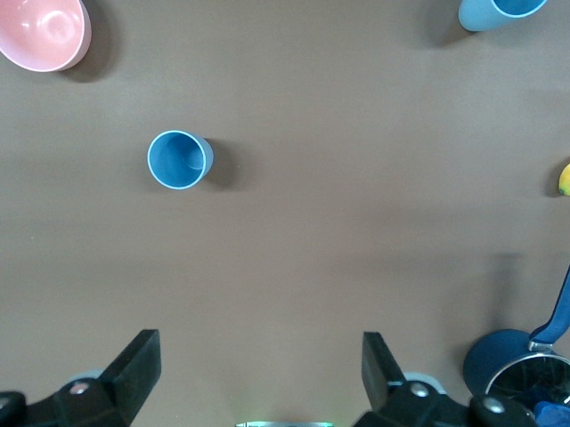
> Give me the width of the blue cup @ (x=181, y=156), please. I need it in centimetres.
8.3 cm.
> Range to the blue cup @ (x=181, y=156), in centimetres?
55.0 cm.
